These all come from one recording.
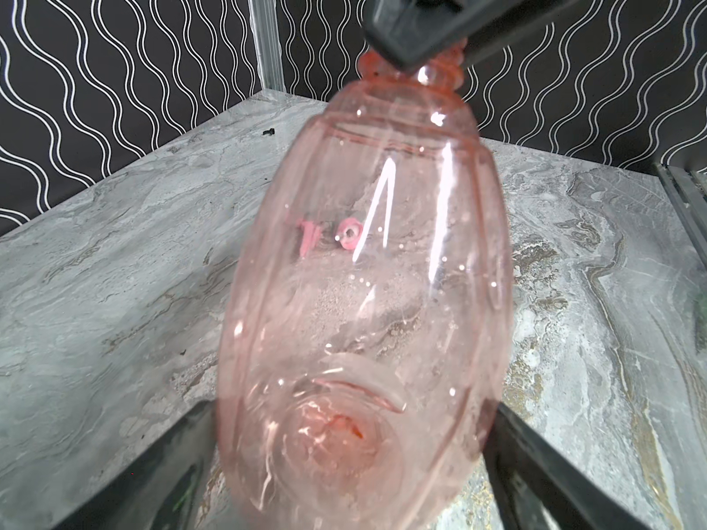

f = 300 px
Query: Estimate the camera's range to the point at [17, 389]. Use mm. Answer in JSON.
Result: {"result_mm": 212}
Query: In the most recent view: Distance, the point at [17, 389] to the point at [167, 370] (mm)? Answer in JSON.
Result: {"result_mm": 97}
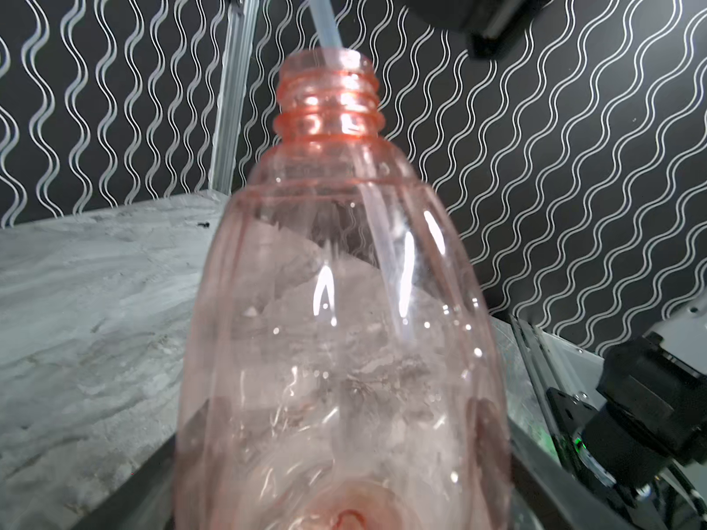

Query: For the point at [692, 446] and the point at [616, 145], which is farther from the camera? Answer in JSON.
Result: {"result": "point at [616, 145]"}
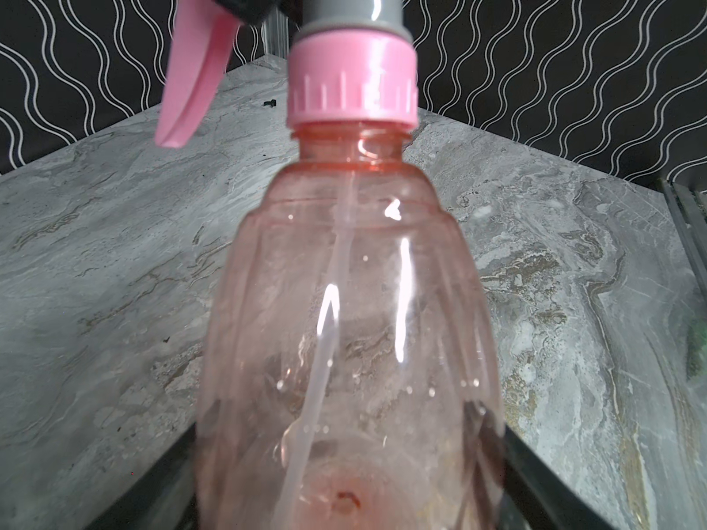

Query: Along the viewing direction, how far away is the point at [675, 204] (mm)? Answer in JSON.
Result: {"result_mm": 425}
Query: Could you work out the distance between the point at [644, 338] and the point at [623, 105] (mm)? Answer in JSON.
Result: {"result_mm": 344}
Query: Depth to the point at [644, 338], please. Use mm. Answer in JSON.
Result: {"result_mm": 282}
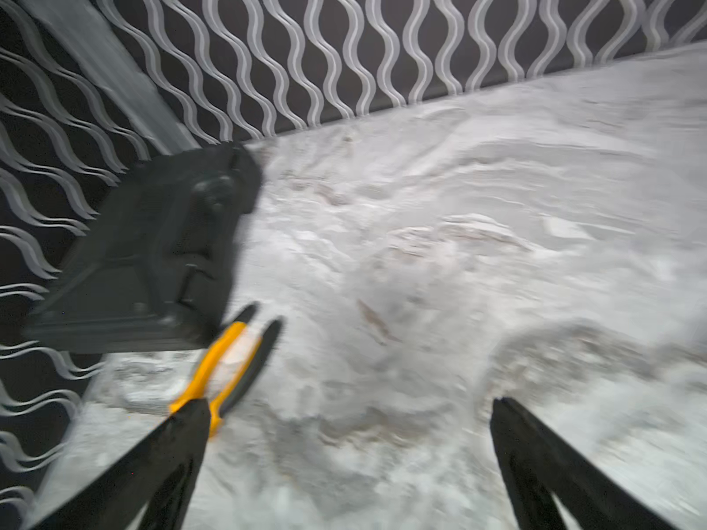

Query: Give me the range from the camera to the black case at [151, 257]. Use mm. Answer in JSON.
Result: {"result_mm": 286}
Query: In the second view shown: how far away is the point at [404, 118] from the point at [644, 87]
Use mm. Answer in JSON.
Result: {"result_mm": 364}
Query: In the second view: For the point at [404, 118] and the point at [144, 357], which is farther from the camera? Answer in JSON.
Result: {"result": "point at [404, 118]"}
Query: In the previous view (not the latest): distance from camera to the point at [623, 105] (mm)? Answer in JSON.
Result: {"result_mm": 428}
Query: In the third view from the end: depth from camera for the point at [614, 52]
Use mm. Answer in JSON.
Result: {"result_mm": 436}
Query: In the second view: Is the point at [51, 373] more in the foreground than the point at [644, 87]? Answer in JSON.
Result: {"result": true}
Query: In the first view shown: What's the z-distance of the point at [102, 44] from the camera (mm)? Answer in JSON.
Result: {"result_mm": 355}
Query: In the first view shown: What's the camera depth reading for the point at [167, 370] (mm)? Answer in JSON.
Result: {"result_mm": 226}
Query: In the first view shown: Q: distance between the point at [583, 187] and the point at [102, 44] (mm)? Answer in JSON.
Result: {"result_mm": 658}
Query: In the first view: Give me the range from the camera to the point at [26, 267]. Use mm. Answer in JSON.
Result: {"result_mm": 278}
